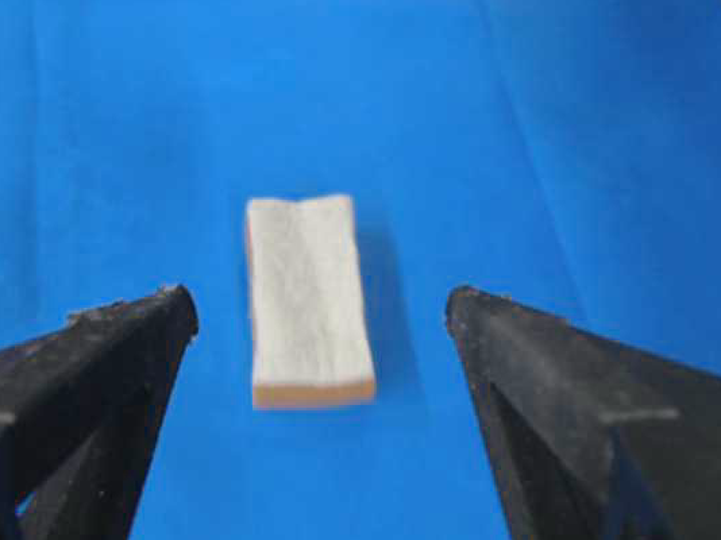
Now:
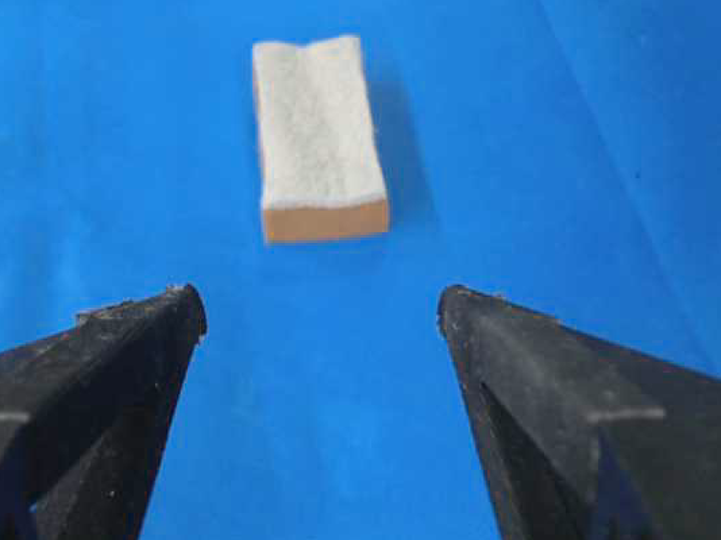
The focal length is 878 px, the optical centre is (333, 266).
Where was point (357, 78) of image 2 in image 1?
[347, 243]
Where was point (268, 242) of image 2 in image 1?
[257, 408]
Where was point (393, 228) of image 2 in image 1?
[378, 396]
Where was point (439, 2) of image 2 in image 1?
[427, 148]
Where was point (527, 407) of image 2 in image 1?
on the gripper
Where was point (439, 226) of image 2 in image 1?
[421, 396]
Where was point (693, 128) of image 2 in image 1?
[662, 299]
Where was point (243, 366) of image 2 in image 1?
out of view
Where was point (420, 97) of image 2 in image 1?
[406, 254]
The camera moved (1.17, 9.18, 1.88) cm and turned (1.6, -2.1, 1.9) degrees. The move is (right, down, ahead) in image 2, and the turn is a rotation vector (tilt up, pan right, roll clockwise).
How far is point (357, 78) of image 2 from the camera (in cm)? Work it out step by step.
In image 1: (347, 243)
Lens distortion: small
With the camera's turn undone = (347, 243) rotated by (-1.6, 2.1, -1.9) degrees = (379, 267)
Disparity in y = 267 − 78 = 189 px
Pixels from centre = 267 − 266 = 1 px
Depth = (focal length × move down − pixels from centre × move ahead) ÷ disparity = (878 × 9.18 − 1 × 1.88) ÷ 189 = (8060.04 − 1.88) ÷ 189 = 8058.16 ÷ 189 = 42.6 cm
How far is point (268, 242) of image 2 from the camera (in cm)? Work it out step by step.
In image 1: (257, 408)
Lens distortion: small
With the camera's turn undone = (257, 408) rotated by (-1.6, 2.1, -1.9) degrees = (294, 435)
Disparity in y = 435 − 242 = 193 px
Pixels from centre = 435 − 266 = 169 px
Depth = (focal length × move down − pixels from centre × move ahead) ÷ disparity = (878 × 9.18 − 169 × 1.88) ÷ 193 = (8060.04 − 317.72) ÷ 193 = 7742.32 ÷ 193 = 40.1 cm
